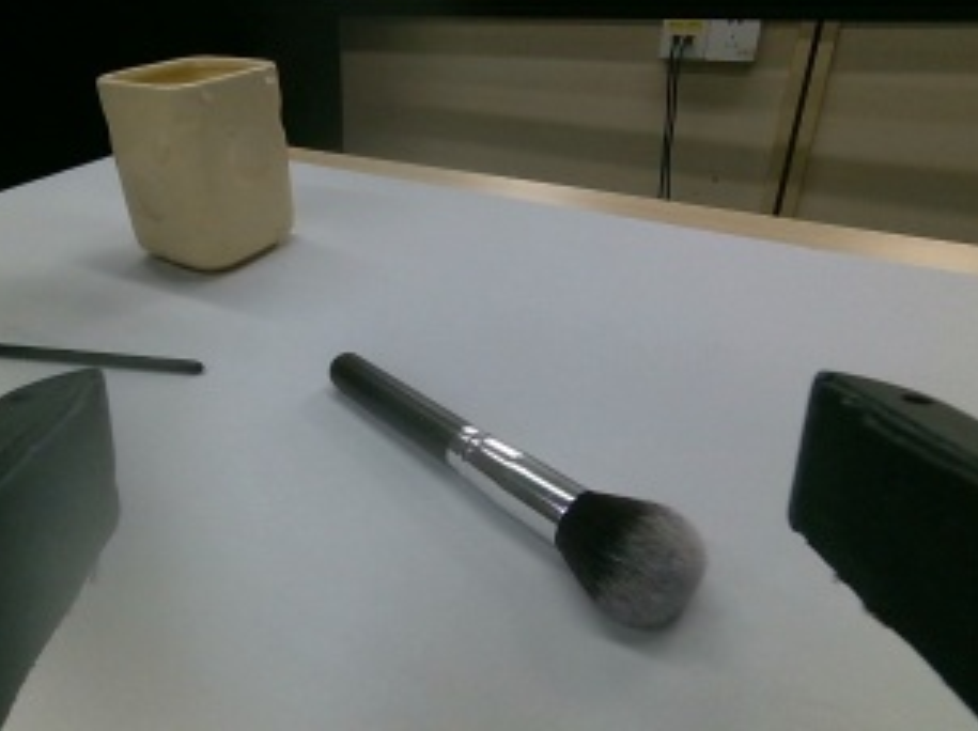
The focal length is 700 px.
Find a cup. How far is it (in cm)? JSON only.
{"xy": [190, 107], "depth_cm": 36.3}
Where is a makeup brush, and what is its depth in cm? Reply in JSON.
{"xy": [630, 546], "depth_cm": 18.6}
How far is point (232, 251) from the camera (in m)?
0.410
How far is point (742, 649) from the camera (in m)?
0.184
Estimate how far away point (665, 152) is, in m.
1.406
